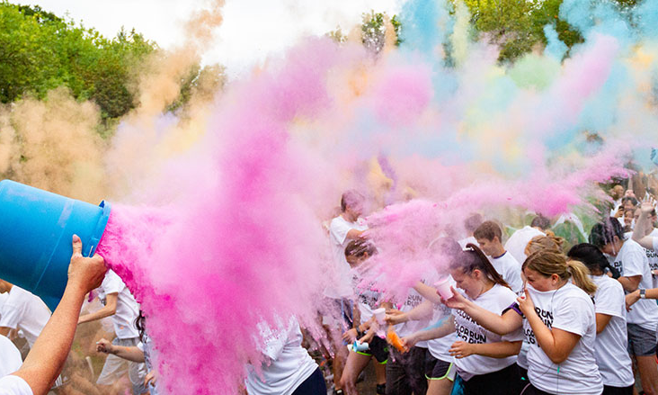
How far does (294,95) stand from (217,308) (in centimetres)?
104

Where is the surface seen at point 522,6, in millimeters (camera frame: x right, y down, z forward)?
(2276, -2240, 6554)

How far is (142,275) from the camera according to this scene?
236cm

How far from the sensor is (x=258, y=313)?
2655 millimetres

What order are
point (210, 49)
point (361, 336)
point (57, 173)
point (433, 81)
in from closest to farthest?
point (210, 49) → point (433, 81) → point (361, 336) → point (57, 173)

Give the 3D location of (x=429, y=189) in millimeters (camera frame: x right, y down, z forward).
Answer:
(710, -58, 3996)

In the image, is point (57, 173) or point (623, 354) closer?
point (623, 354)

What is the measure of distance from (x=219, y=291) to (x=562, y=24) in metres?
4.45

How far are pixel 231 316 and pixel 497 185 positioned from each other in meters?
2.18

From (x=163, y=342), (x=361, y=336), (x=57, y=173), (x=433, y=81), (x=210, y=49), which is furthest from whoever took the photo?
(x=57, y=173)

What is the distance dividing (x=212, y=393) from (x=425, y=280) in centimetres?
193

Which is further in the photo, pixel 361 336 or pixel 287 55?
pixel 361 336

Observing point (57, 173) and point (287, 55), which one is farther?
point (57, 173)

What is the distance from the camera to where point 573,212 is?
5.08 metres

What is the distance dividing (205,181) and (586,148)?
2.93 meters

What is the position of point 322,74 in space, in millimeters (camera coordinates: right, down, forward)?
(-33, -616, 2832)

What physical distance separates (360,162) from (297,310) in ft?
3.76

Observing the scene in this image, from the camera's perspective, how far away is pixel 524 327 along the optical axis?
3.86 m

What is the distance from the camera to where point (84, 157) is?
25.9 feet

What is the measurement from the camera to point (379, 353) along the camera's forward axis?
5.21 m

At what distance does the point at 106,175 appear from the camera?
6621 millimetres

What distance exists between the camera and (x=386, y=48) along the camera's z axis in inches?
152

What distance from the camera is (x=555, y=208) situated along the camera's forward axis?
4086 mm
